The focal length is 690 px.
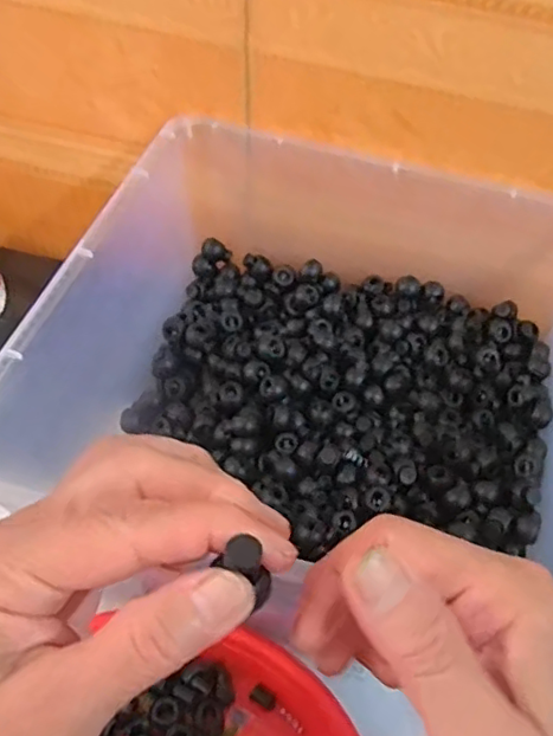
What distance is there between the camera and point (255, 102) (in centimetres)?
46.4

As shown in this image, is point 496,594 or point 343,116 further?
point 343,116

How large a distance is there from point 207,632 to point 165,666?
0.013m

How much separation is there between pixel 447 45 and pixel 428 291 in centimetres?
15.6

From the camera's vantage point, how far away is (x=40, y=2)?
464mm

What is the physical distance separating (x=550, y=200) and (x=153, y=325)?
0.886 feet

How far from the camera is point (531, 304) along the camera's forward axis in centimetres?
48.7

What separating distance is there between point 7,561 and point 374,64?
351 mm

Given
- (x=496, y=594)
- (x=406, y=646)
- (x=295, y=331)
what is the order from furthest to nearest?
1. (x=295, y=331)
2. (x=496, y=594)
3. (x=406, y=646)

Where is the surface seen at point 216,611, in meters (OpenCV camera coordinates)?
(-0.015, 0.062, 0.171)

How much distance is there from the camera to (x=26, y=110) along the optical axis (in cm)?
52.7

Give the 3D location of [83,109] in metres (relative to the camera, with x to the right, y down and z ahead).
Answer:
(-0.134, -0.179, 0.513)

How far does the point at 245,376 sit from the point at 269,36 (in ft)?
0.660

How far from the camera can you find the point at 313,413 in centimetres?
43.3

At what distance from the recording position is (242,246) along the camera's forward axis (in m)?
0.532

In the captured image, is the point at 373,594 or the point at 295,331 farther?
the point at 295,331

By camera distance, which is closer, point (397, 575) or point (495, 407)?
point (397, 575)

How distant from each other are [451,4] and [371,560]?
0.335m

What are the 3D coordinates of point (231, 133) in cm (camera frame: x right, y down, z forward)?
(-2.9, -15.3, 47.5)

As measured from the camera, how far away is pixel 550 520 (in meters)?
0.368

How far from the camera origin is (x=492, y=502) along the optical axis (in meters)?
0.380

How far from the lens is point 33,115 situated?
52.8 cm

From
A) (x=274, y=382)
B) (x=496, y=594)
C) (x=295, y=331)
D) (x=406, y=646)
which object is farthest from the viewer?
(x=295, y=331)
